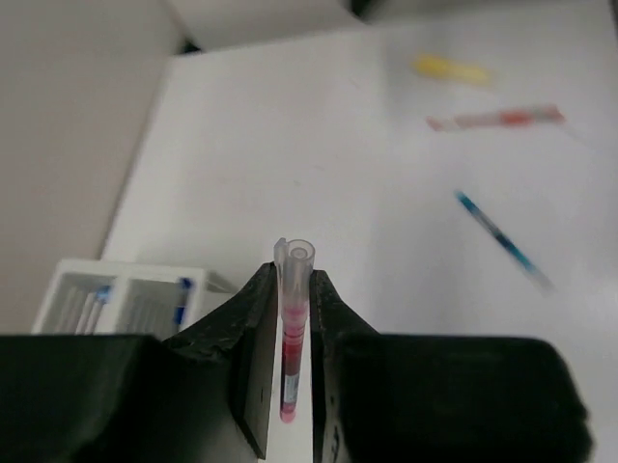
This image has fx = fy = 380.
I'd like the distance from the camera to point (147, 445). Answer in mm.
39 mm
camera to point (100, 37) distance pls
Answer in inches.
22.2 in
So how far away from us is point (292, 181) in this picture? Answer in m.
0.535 m
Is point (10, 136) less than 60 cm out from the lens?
yes
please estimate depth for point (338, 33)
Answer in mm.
631 mm
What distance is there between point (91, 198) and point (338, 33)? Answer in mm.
474 mm
